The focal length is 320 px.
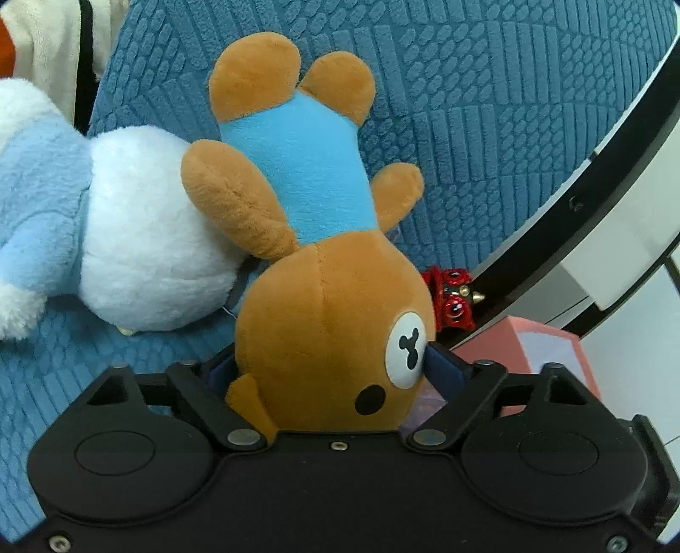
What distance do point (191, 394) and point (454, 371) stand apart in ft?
0.293

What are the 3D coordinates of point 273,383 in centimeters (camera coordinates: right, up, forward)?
(-2.4, -4.1, 11.2)

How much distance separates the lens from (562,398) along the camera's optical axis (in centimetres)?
7.3

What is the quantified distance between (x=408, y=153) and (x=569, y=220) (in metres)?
0.162

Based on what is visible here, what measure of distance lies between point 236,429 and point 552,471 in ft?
0.221

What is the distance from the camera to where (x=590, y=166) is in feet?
0.659

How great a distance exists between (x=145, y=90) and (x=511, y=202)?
0.961 ft

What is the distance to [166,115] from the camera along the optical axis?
0.175 m

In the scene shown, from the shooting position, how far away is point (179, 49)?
0.463 feet

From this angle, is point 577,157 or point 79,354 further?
point 577,157

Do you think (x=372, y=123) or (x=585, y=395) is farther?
(x=372, y=123)

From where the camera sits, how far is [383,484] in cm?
4.7

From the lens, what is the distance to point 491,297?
0.282 metres

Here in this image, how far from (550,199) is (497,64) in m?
0.144

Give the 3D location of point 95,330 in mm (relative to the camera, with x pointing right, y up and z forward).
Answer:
(-159, -38, 160)

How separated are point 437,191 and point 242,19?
0.611 feet

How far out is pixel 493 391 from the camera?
3.09 inches

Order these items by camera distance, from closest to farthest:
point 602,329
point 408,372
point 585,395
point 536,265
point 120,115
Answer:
point 585,395
point 408,372
point 120,115
point 536,265
point 602,329

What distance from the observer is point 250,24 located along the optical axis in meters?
0.134

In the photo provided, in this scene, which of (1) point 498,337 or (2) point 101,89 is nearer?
(2) point 101,89

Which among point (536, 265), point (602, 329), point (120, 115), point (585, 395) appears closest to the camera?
point (585, 395)

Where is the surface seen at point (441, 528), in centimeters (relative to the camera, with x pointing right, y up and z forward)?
(1.6, -4.0, 3.6)

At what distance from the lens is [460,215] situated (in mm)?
250
